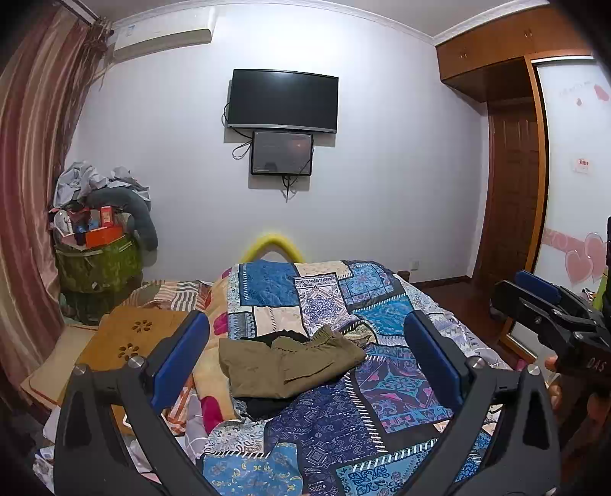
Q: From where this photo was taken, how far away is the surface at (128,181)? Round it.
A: 118 cm
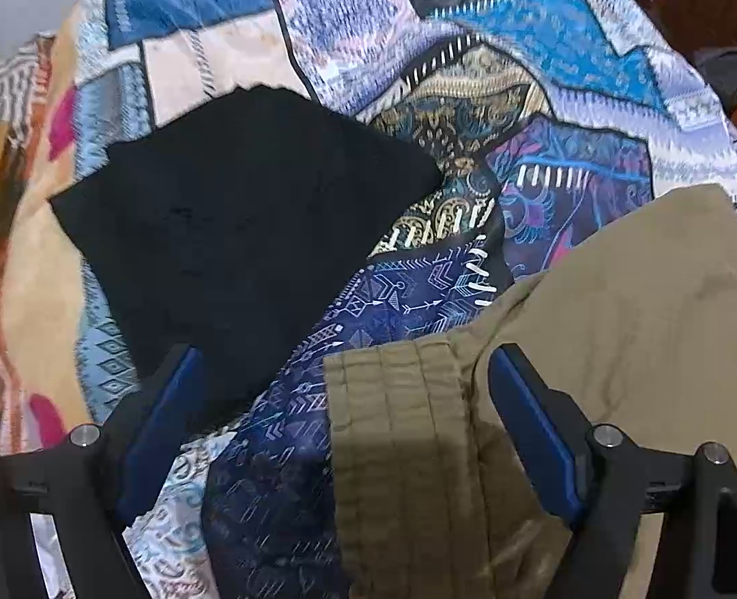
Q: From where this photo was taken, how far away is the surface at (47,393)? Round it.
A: 22 cm
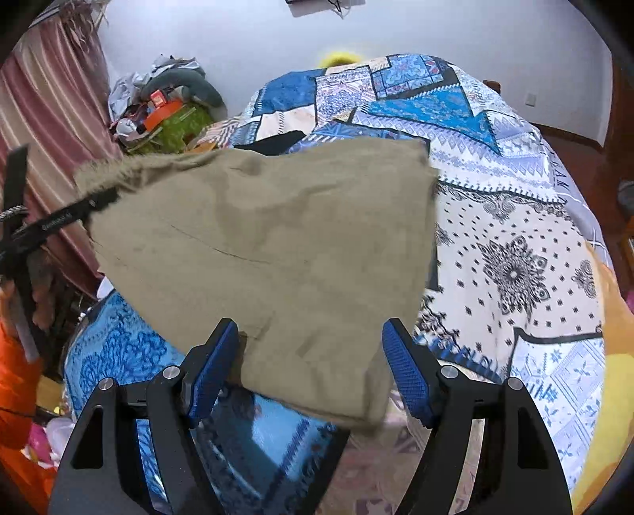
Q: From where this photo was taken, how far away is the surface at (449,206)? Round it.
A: 25 cm
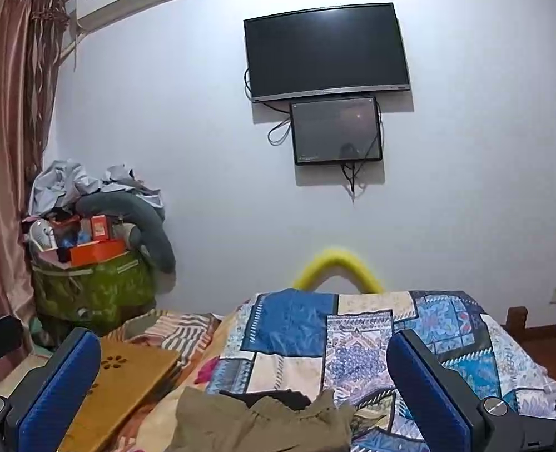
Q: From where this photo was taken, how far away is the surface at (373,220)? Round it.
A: 156 cm
